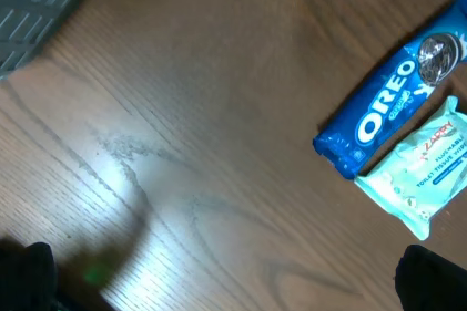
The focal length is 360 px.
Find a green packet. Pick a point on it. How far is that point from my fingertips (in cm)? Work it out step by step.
Where the fingertips would meet: pixel (219, 265), depth ≈ 9.5 cm
Green packet: pixel (450, 152), depth ≈ 32.2 cm
Forward = object depth − fingertip depth = 32.2 − 9.5 = 22.7 cm
Right of the fingertips ≈ 20.6 cm
Down from the fingertips ≈ -2.1 cm
Total distance = √(forward² + right² + down²) = √(22.7² + 20.6² + (-2.1)²) = 30.7 cm
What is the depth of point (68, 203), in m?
0.378
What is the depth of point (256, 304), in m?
0.392
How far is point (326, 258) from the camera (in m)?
0.383
